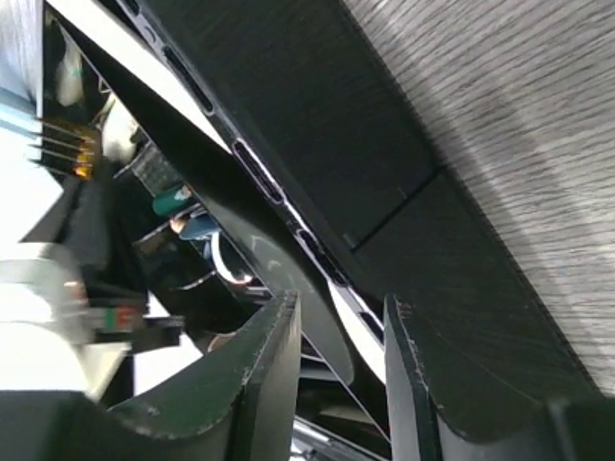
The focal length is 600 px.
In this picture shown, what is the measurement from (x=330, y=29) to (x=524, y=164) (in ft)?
0.207

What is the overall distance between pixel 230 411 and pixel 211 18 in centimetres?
10.2

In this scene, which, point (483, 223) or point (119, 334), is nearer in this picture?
point (483, 223)

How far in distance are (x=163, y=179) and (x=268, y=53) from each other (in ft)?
0.855

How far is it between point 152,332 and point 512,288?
159mm

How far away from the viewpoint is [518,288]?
7.02 inches

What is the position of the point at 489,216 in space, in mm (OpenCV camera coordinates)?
(55, -4, 175)

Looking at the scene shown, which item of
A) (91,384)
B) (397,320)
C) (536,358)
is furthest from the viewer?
(91,384)

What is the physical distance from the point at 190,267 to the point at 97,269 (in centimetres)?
19.3

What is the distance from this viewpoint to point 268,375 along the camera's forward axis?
0.297 ft

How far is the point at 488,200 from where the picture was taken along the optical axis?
0.562 ft

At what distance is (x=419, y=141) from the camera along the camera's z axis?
170mm

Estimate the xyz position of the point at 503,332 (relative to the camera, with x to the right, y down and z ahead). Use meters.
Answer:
(0.059, 0.031, 0.174)

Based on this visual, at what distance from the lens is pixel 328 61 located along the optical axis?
0.520 ft

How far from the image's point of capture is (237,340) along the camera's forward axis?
107mm

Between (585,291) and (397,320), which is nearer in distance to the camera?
(397,320)

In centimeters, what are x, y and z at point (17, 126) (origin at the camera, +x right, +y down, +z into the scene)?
(-26.5, -9.5, 56.1)

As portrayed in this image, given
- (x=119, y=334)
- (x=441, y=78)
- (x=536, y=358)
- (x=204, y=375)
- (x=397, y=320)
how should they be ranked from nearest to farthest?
(x=204, y=375) → (x=397, y=320) → (x=441, y=78) → (x=536, y=358) → (x=119, y=334)

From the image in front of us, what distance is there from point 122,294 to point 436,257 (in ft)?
0.477

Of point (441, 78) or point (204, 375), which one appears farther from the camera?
point (441, 78)

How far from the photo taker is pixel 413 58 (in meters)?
0.156

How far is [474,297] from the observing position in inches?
6.74

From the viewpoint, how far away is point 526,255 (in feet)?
0.570
